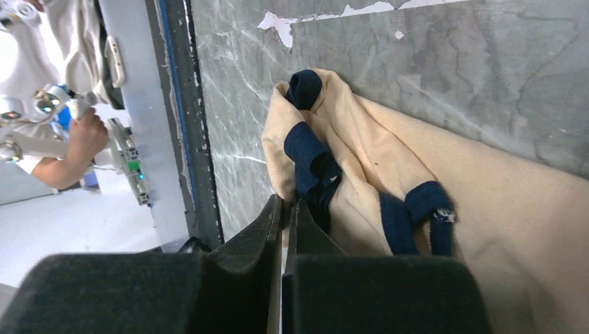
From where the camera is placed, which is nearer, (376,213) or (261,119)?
(376,213)

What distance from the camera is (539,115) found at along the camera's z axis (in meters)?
0.07

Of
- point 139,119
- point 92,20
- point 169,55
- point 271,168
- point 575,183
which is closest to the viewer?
point 575,183

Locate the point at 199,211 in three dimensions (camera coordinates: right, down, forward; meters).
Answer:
(-0.117, 0.053, 0.353)

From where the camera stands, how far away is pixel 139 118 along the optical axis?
21.99 inches

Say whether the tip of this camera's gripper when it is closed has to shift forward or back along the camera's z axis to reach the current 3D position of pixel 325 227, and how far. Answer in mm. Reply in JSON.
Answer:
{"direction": "back", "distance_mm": 21}

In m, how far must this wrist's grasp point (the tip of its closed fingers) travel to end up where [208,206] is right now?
0.20

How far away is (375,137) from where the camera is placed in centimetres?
10.1

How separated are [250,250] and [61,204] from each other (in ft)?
8.12

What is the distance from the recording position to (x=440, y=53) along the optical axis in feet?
0.29

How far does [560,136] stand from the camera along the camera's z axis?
0.07 meters

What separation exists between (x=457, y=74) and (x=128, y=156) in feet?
2.56

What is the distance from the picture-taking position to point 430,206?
84 millimetres

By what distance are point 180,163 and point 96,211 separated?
1866 mm

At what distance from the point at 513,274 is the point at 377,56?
0.08 metres

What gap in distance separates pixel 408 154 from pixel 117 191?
7.406ft

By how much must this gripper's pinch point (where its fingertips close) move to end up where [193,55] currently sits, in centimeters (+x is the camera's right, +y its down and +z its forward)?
(-8.3, -11.1, 10.2)

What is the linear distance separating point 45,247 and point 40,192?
0.84 metres

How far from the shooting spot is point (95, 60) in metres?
0.88

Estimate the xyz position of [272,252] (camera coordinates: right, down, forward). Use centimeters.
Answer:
(-0.8, 2.4, 8.3)

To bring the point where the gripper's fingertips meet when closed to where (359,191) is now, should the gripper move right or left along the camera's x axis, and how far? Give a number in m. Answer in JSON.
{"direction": "right", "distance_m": 0.026}

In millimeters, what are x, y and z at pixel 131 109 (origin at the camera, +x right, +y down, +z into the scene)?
(-342, -113, 608)

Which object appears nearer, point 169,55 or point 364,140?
point 364,140

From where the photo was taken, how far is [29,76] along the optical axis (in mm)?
871

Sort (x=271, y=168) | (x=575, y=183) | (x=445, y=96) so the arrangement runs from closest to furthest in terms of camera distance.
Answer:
(x=575, y=183) → (x=445, y=96) → (x=271, y=168)

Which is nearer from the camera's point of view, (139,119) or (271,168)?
(271,168)

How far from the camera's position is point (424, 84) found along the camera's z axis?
0.309 feet
